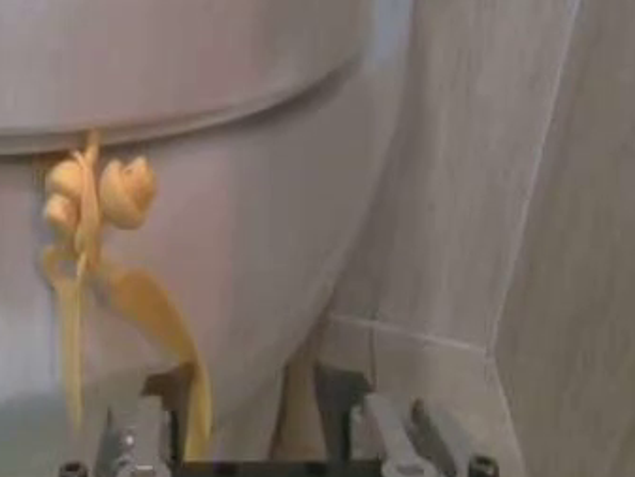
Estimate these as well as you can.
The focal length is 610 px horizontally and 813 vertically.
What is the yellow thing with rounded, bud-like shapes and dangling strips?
It looks like a decorative ribbon with small fabric roses.
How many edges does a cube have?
A cube has 12 edges.
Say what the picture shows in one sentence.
A gripper is near a smooth, pale curved object with a yellow ribbon decoration hanging on it, beside tiled surfaces.
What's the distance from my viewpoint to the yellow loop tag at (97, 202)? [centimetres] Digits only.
18.0
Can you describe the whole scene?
A large, pale, rounded object with a curved seam fills much of the view, and a yellow ribbon-like decoration hangs from the seam on the left. Greyish-beige tiles with light grout lines meet in a corner on the right. Parts of a dark and metallic gripper show along the bottom edge.
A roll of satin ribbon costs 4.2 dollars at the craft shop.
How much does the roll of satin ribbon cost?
4.2 dollars
